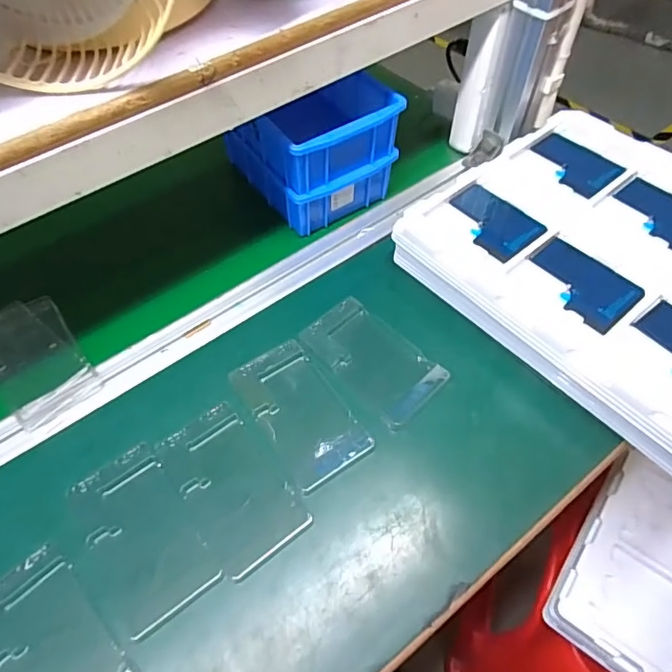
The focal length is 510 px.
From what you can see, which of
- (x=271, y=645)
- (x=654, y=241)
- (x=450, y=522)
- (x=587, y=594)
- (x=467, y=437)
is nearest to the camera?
(x=271, y=645)

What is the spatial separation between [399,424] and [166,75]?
321mm

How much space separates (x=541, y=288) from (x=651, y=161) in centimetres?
21.8

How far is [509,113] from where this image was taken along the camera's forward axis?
1.923ft

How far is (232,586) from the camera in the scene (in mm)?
365

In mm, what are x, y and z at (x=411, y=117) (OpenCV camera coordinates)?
(106, -313, 731)

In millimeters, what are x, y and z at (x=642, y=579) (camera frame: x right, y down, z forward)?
(329, 262, 586)

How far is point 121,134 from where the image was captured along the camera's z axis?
336mm

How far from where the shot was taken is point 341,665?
0.345 m

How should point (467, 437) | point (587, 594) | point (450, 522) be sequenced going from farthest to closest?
point (587, 594)
point (467, 437)
point (450, 522)

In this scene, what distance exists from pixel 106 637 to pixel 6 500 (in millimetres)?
133

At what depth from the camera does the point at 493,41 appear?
534 mm

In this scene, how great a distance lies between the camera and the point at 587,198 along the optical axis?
1.705ft

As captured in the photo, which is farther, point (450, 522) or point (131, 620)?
point (450, 522)

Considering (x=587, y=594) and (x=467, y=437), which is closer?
(x=467, y=437)

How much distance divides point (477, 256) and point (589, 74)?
7.518 feet

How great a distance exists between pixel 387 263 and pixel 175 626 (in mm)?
374

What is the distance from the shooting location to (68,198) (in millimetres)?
337

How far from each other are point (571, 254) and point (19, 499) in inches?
20.27

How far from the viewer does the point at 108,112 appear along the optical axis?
1.043ft

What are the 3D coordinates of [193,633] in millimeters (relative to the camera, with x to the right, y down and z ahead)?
(-99, 203, 349)

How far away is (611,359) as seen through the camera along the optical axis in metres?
0.417
